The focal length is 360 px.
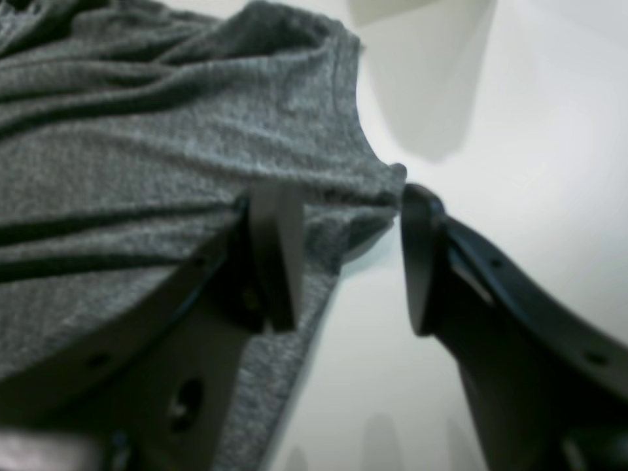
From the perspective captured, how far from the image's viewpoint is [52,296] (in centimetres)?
20.9

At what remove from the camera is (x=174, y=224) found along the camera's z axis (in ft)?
0.754

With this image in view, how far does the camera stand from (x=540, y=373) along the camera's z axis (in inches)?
2.15

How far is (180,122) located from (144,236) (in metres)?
0.089

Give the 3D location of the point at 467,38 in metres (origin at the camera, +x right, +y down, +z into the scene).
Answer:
(0.148, -0.190, 0.330)

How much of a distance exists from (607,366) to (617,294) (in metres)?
0.252

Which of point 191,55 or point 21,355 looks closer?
point 21,355

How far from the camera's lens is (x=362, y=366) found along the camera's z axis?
0.203 meters

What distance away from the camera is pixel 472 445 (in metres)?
0.189

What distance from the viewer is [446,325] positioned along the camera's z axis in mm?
87

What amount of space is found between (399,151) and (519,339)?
225 millimetres

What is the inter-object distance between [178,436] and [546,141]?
32.9 cm

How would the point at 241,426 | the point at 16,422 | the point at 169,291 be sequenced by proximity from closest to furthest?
the point at 16,422
the point at 169,291
the point at 241,426

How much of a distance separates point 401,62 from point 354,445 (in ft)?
0.961

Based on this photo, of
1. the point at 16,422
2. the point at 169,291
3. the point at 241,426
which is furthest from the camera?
the point at 241,426

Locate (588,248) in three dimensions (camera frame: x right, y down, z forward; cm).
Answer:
(20.2, 1.0, 24.3)

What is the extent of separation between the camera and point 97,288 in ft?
0.695

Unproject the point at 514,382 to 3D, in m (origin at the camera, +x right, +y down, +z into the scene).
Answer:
(0.037, 0.027, 0.062)

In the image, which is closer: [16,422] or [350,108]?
[16,422]

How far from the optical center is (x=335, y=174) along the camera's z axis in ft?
0.803

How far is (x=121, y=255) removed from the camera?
0.719 feet

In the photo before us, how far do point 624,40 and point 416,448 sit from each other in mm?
456
